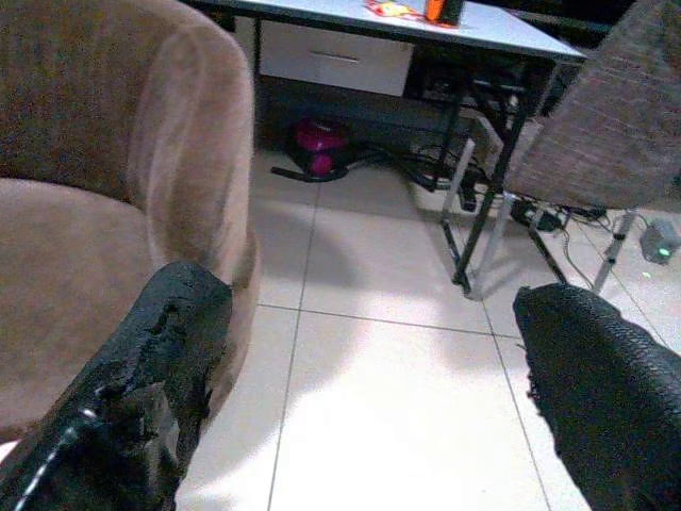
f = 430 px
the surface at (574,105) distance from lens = 0.891 m
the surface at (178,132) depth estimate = 0.590 m
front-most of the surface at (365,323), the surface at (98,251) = the surface at (98,251)
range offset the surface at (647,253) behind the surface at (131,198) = 0.772 m
